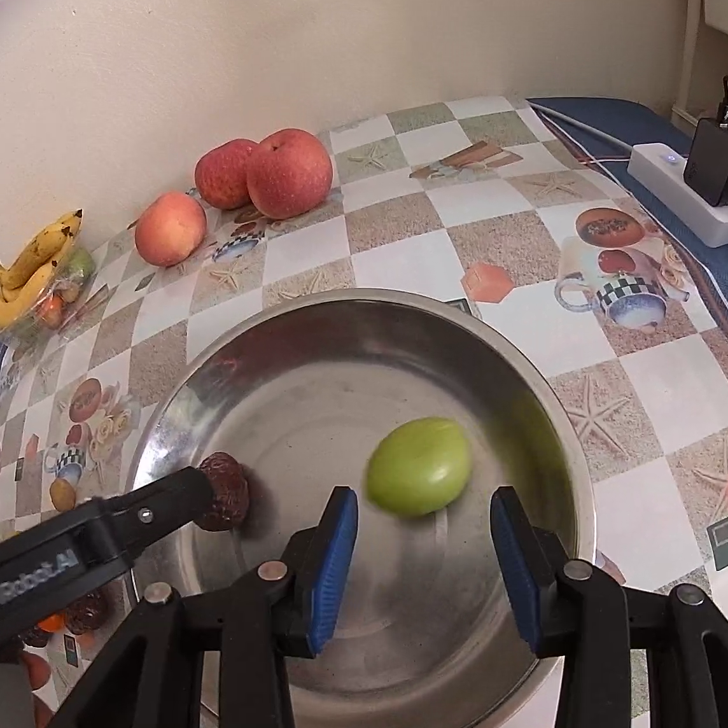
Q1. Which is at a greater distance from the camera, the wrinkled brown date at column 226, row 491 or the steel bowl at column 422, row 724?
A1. the wrinkled brown date

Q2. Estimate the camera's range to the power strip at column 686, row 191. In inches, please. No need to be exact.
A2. 9 inches

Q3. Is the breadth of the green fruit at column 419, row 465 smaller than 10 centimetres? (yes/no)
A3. yes

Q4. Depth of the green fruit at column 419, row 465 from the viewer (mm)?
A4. 165 millimetres

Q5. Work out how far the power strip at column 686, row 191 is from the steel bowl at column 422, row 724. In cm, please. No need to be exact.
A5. 38 centimetres

